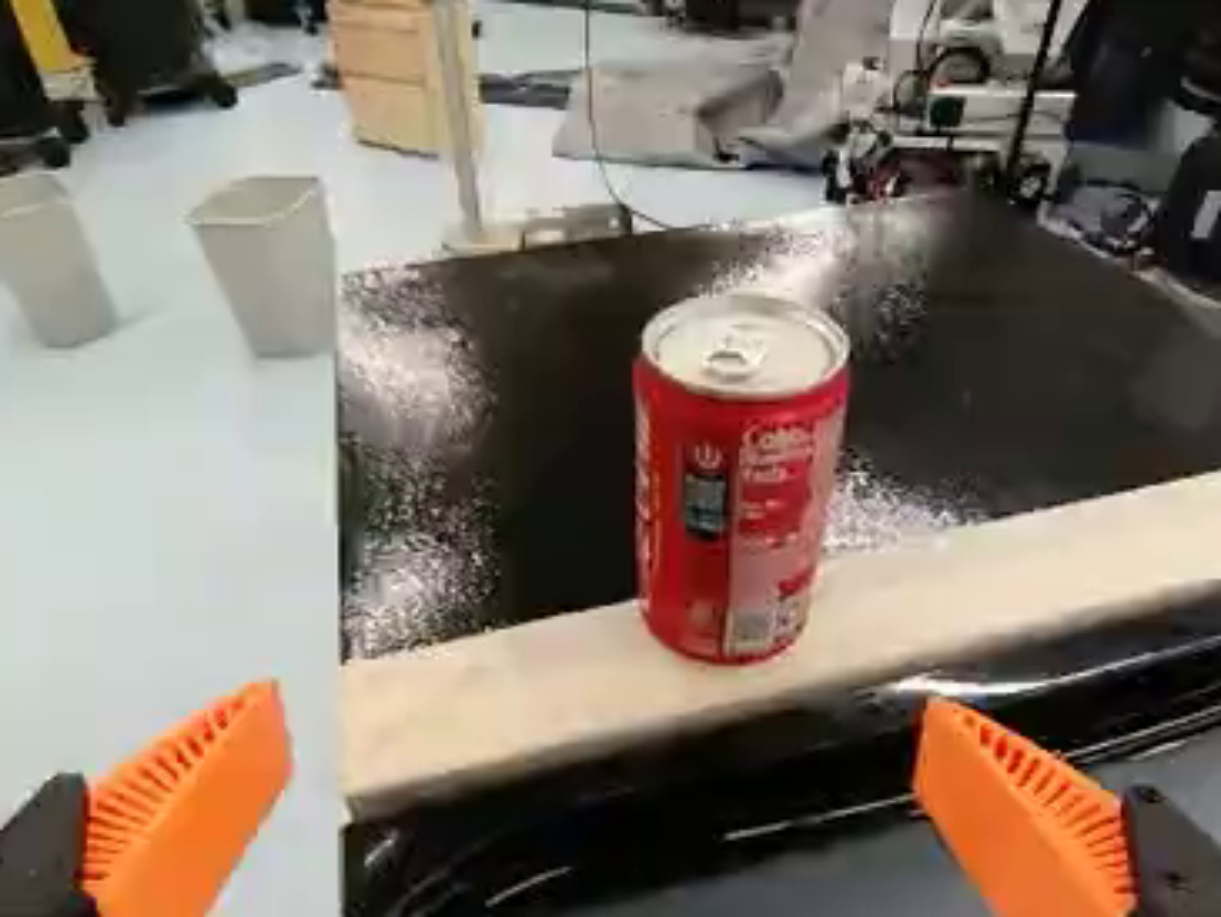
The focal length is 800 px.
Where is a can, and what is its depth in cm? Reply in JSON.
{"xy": [744, 486], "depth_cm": 21.0}
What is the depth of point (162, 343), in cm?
216.7
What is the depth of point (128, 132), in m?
3.965
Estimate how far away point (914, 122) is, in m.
2.143
